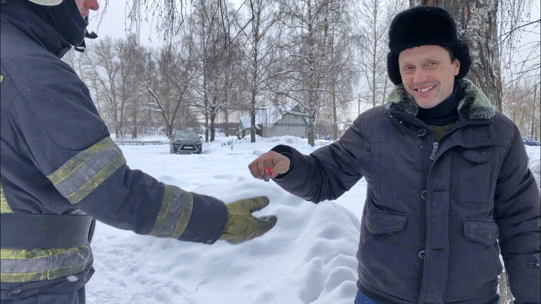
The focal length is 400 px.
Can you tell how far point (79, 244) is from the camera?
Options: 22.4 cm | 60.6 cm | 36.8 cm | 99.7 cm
99.7 cm
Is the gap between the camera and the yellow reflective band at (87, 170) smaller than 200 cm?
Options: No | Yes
Yes
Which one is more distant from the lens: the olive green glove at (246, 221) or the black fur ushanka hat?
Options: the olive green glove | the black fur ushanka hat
the black fur ushanka hat
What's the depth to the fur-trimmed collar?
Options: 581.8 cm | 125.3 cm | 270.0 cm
125.3 cm
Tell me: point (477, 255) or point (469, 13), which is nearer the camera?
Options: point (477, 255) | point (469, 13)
point (477, 255)
